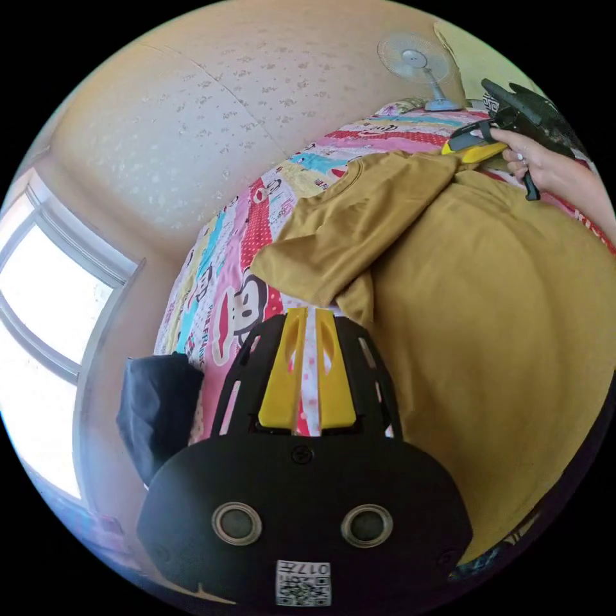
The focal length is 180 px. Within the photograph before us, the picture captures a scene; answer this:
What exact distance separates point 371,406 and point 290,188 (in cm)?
77.8

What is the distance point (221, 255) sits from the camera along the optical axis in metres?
0.679

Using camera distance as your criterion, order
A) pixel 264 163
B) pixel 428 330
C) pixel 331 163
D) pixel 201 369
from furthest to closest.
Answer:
pixel 264 163, pixel 331 163, pixel 201 369, pixel 428 330

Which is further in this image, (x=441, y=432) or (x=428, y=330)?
(x=428, y=330)

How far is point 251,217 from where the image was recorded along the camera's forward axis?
719 millimetres

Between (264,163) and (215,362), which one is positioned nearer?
(215,362)

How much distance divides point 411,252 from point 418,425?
0.206 m

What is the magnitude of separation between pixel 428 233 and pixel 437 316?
125 millimetres

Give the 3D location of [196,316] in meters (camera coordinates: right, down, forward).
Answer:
(-0.374, 0.004, 0.530)

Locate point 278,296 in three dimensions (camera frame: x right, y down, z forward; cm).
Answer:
(-6.1, -3.7, 34.3)

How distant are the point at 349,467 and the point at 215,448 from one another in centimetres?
4.2

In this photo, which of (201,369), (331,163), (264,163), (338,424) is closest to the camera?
(338,424)

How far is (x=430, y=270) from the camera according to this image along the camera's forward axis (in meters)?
0.190

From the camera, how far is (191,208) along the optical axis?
1.178 m

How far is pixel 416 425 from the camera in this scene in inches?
5.43

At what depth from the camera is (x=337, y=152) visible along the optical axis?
642mm

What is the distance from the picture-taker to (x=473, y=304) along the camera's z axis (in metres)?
0.148

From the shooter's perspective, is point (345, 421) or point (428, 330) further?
point (428, 330)

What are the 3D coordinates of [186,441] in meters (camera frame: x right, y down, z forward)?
(-0.266, 0.270, 0.278)

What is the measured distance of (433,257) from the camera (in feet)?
0.633

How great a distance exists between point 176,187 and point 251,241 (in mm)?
1255

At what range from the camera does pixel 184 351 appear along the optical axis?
0.475m

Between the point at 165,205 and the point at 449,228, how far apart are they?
1840 mm
